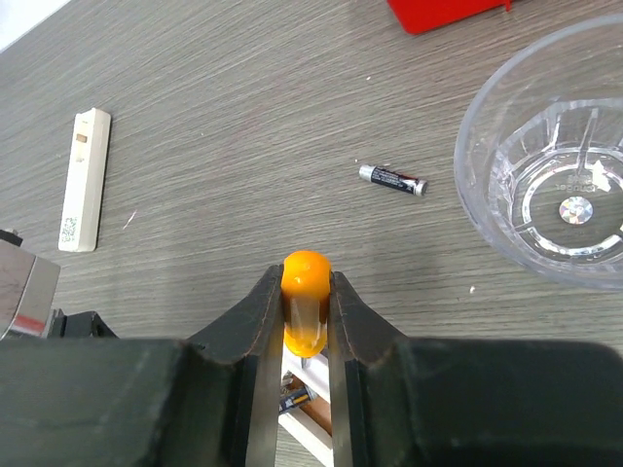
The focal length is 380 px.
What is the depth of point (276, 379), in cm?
9.7
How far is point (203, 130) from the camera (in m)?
0.33
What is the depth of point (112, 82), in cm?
41.8
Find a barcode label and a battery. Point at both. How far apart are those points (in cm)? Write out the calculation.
Barcode label: at (70, 223), depth ≈ 37.7 cm
Battery: at (380, 175), depth ≈ 22.9 cm
Difference across the image ≈ 28.3 cm
Depth difference = 37.7 − 22.9 = 14.8 cm
Total distance = √(difference across the image² + depth difference²) = √(28.3² + 14.8²) = 31.9 cm
